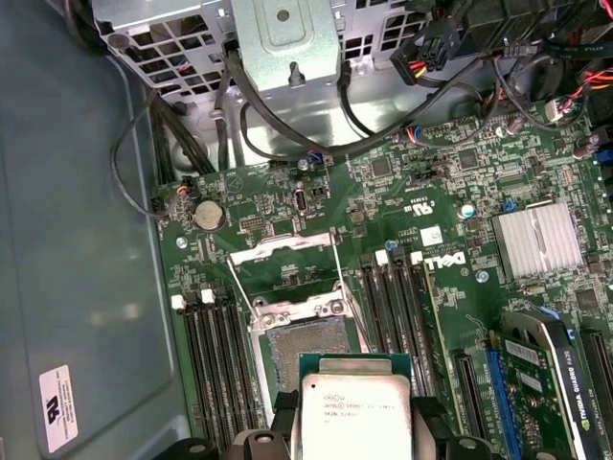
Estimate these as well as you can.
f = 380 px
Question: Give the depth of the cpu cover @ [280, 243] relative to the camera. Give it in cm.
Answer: Its depth is about 26.1 cm.

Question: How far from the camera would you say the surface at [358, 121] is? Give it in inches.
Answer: It's 10.5 in away.

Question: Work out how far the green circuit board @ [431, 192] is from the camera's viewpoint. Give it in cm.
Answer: Roughly 25.7 cm from the viewpoint.

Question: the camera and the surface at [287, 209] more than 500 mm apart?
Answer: No.

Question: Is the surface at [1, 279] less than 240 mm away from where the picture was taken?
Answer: Yes.

